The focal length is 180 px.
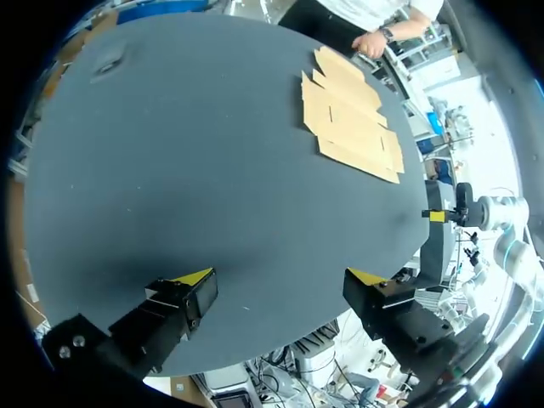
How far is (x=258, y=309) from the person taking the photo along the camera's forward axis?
206 millimetres

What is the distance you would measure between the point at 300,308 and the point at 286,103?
0.325 metres

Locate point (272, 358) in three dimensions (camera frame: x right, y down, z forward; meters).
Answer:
(-0.046, 0.918, 0.827)

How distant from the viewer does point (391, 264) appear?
0.371 m

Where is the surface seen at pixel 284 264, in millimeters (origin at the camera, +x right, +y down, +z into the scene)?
(6, 72, 230)

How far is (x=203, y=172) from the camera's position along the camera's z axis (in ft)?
0.630

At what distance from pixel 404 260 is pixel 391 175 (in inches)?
9.77

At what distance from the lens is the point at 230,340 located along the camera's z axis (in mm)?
181

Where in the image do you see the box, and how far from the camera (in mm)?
(349, 114), 342 mm

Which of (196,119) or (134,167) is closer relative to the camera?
(134,167)

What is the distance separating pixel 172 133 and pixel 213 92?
3.48 inches

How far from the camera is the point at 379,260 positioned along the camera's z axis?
1.121 ft

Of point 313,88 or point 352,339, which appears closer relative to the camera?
point 313,88

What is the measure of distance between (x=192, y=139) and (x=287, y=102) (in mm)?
170

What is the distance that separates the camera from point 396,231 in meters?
0.393

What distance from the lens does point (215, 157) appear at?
0.200 meters

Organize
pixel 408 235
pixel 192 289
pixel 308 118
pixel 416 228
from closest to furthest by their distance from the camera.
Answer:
pixel 192 289 < pixel 308 118 < pixel 408 235 < pixel 416 228

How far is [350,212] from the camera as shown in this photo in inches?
11.90
